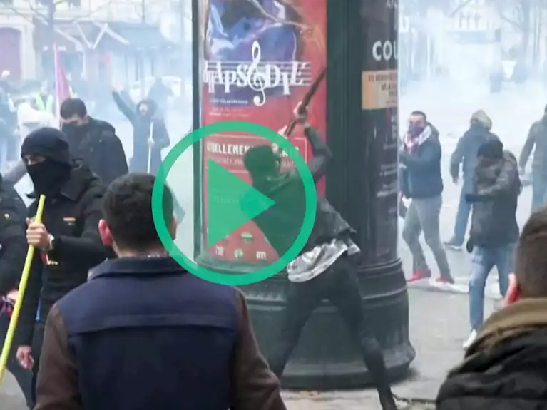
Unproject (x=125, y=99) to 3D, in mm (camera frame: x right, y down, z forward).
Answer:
(-1430, -1018, 11402)

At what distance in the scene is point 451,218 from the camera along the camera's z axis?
396 inches

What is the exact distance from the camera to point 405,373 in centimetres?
584

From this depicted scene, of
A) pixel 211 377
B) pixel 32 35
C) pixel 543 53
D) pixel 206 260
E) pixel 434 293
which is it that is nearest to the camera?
pixel 211 377

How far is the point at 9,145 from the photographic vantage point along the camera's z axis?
9372 millimetres

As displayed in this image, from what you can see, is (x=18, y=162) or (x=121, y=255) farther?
(x=18, y=162)

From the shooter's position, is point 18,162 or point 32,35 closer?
point 18,162

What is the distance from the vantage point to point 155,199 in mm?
2413

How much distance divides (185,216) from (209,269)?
0.96ft

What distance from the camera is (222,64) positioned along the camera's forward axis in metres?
5.38

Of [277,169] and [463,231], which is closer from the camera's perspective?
[277,169]

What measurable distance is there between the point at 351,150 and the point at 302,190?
108 cm

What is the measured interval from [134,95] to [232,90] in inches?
247

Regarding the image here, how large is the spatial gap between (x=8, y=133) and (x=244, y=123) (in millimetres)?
4843

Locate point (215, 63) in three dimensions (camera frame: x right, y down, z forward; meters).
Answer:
(-0.27, -0.65, 5.40)

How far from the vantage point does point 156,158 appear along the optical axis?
27.2ft

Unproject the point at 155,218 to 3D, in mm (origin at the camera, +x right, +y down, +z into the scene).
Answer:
(-239, 27, 2394)

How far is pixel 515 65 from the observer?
15146 mm

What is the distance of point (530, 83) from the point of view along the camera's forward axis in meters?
14.7

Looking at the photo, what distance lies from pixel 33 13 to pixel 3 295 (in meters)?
6.53

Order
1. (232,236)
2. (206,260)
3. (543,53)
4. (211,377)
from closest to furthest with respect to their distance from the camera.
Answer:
1. (211,377)
2. (206,260)
3. (232,236)
4. (543,53)

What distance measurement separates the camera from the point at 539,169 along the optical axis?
903 cm

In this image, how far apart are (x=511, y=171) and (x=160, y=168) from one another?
14.2 ft
